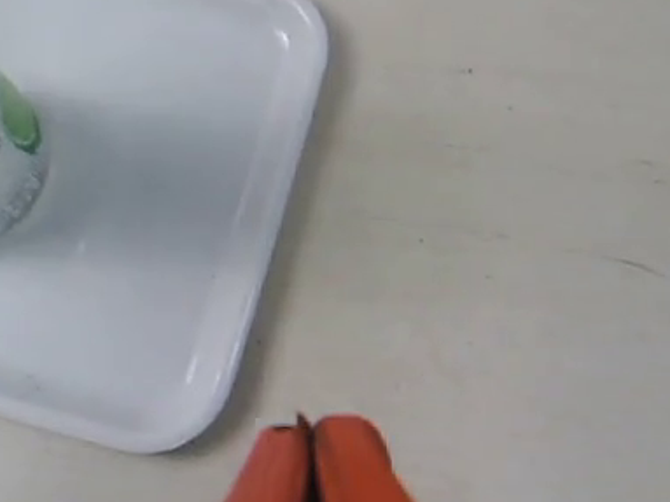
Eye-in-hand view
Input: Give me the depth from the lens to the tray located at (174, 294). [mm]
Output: around 322 millimetres
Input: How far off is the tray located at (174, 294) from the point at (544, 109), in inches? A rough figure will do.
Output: around 6 inches
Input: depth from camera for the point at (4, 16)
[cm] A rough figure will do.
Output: around 35 centimetres
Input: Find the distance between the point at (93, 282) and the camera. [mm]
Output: around 324 millimetres
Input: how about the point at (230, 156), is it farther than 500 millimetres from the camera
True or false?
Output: false
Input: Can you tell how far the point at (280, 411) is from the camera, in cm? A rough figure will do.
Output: around 31 centimetres
